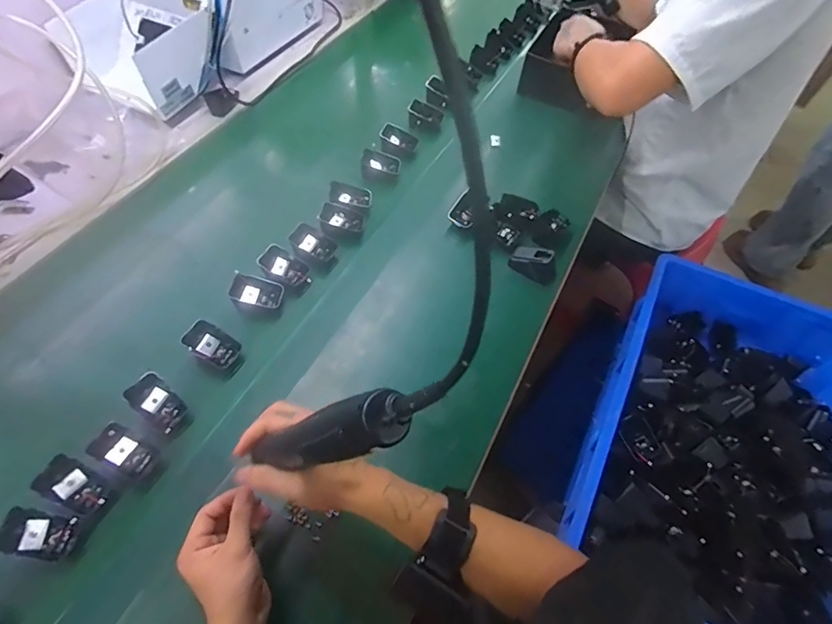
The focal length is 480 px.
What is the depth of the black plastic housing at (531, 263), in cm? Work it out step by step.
Opposite edges: (507, 264), (555, 264)
Real size ≈ 7.4 cm
Size in the image = 555 − 507 = 48 px
Distance from the camera = focal length × real size ÷ size in the image = 480 × 7.4 ÷ 48 = 74.0 cm
